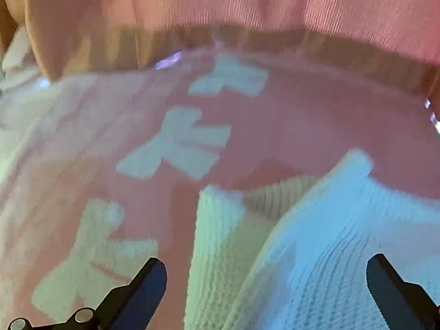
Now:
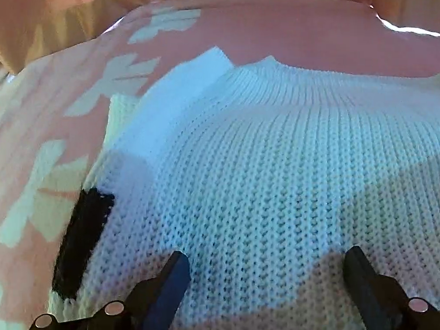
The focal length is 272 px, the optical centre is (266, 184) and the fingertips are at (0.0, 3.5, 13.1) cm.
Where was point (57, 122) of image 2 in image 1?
[109, 176]
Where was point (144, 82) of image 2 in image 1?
[216, 158]
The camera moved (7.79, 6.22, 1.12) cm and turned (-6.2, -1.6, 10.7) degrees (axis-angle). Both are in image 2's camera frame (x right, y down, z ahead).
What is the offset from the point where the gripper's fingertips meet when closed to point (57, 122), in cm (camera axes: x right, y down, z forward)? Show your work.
In image 1: (109, 176)
Lens distortion: too large to triangulate
Depth by eye ≈ 22.4 cm
Right of the camera ≈ -22.5 cm
Down from the camera ≈ -6.7 cm
From the fingertips = (right, down, depth) − fingertips = (-22.5, -6.7, 22.4) − (0.0, 3.5, 13.1) = (-22.5, -10.2, 9.3) cm
Between the fingers? no
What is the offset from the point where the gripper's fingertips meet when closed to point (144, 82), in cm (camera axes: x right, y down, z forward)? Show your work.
In image 1: (216, 158)
Lens distortion: too large to triangulate
Depth by eye ≈ 24.7 cm
Right of the camera ≈ -12.5 cm
Down from the camera ≈ -10.6 cm
From the fingertips = (right, down, depth) − fingertips = (-12.5, -10.6, 24.7) − (0.0, 3.5, 13.1) = (-12.5, -14.1, 11.6) cm
Between the fingers? no
